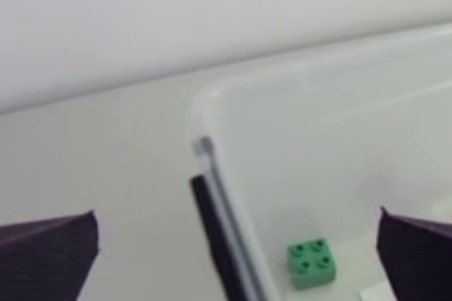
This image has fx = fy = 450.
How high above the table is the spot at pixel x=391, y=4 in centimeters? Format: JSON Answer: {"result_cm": 3.6}
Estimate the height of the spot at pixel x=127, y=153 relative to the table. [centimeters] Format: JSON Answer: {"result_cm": 0.0}
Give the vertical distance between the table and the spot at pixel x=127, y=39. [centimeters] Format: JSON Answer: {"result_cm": 5.7}
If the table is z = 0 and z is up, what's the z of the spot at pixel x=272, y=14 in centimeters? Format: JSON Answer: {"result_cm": 5.1}
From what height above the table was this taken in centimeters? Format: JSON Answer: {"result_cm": 33.5}
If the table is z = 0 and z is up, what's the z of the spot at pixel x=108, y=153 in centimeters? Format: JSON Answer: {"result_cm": 0.0}
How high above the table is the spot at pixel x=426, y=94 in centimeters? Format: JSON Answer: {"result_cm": 13.2}
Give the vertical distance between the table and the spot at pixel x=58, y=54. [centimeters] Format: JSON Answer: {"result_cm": 6.0}
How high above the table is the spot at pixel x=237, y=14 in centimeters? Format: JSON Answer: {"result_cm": 6.0}
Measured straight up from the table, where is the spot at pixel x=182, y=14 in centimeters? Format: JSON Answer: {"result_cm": 7.5}
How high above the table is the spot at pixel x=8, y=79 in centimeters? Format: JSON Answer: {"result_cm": 4.3}
